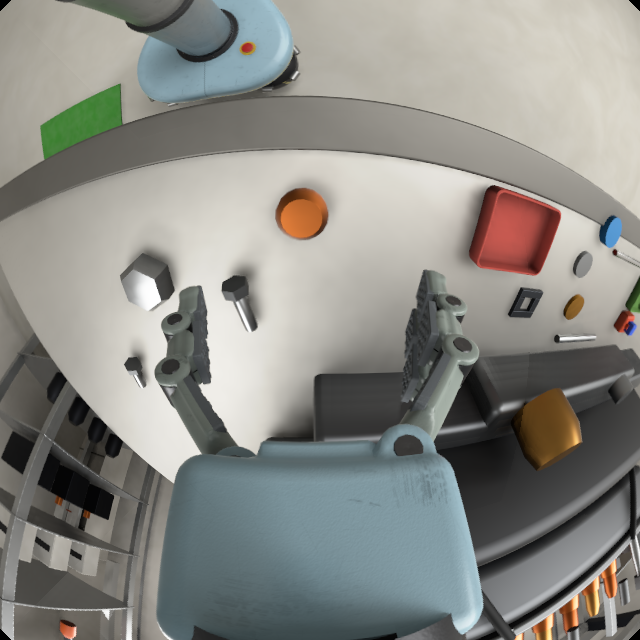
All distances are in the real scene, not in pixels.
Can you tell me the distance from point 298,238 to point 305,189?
45 millimetres

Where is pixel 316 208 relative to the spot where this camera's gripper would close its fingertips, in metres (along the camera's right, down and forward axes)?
(0.002, -0.083, 0.069)

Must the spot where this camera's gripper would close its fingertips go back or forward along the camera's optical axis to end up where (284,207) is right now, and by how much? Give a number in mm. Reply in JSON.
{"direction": "forward", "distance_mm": 67}

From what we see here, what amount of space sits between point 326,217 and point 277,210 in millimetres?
44

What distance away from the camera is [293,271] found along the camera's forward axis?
0.910 ft

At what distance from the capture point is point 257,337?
335 millimetres

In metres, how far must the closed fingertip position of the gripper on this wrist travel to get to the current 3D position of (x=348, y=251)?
0.137

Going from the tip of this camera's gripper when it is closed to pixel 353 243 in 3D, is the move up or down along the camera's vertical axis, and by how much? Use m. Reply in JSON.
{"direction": "up", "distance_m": 0.065}

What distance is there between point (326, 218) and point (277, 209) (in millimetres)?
44

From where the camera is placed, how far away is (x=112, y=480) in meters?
1.814

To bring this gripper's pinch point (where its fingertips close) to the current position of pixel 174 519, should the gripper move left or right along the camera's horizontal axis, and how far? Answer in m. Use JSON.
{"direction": "left", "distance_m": 0.024}

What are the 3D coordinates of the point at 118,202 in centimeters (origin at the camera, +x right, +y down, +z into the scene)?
(-21.4, -12.5, 20.9)

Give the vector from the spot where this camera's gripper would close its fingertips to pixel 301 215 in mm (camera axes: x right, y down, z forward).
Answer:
(-11, -78, 72)

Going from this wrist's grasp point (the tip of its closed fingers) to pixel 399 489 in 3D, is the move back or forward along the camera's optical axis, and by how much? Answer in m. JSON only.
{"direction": "back", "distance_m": 0.099}

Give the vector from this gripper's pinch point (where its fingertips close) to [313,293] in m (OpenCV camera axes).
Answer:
(-0.002, -0.018, 0.150)

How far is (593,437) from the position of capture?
310 millimetres

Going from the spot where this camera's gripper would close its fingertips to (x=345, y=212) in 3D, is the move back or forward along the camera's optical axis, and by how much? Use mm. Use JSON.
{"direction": "forward", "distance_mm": 93}

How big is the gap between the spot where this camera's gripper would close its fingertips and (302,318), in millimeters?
173

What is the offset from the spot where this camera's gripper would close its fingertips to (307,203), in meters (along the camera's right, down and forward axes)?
(-0.005, -0.087, 0.065)

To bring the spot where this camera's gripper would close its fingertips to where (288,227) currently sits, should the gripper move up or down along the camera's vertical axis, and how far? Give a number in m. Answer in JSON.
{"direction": "up", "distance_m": 0.070}
